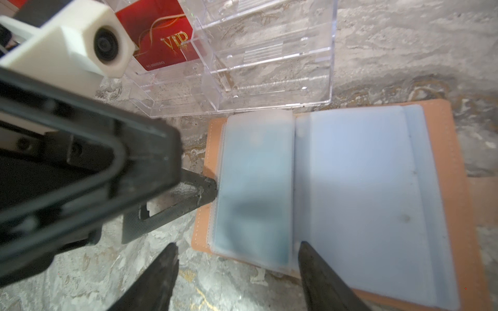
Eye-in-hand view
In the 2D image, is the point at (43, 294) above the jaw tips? no
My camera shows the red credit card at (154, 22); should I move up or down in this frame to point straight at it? up
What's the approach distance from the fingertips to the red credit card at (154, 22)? 12.2 cm
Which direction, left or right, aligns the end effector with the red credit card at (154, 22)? left
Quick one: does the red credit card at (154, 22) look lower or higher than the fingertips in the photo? higher
